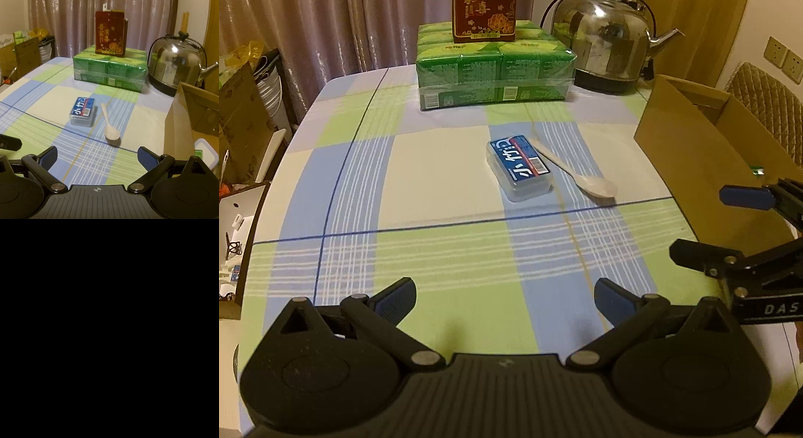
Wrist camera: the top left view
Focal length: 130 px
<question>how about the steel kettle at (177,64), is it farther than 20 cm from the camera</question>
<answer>yes</answer>
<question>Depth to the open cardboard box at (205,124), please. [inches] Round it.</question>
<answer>about 12 in</answer>
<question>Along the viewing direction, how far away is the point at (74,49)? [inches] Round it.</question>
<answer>about 57 in</answer>
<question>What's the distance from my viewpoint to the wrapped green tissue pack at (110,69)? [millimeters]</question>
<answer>about 443 mm</answer>
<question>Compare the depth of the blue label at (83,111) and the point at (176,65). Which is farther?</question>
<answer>the point at (176,65)</answer>
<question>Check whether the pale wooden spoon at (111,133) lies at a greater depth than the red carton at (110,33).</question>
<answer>no</answer>
